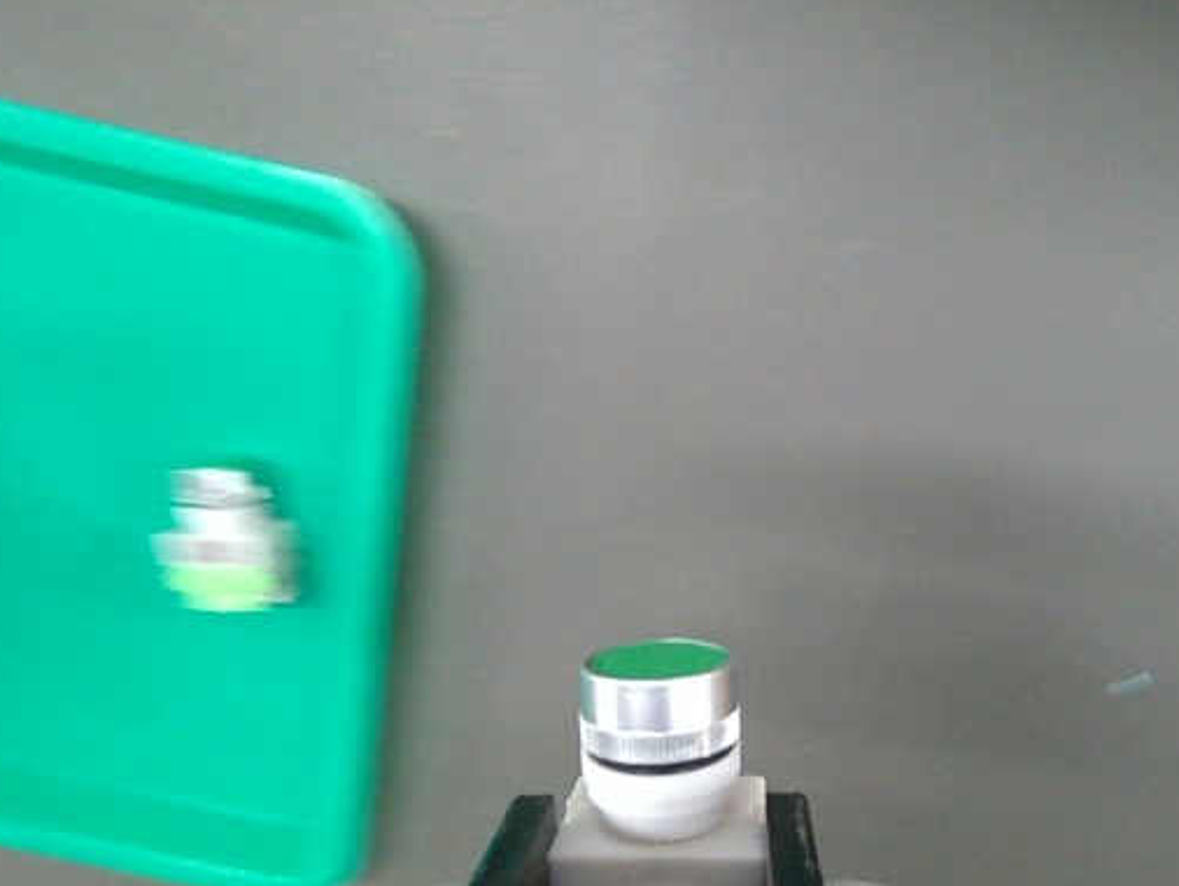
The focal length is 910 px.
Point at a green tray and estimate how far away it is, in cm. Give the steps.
Position in the image: (185, 306)
Opposite edges: (192, 148), (192, 882)
Size in the image = 882 - 148 = 734 px
Actual size ≈ 33.0 cm
Depth = focal length · actual size / size in the image = 910 · 33.0 / 734 = 40.9 cm
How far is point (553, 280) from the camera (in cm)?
36.6
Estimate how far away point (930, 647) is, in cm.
40.4
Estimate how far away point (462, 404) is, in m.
0.384
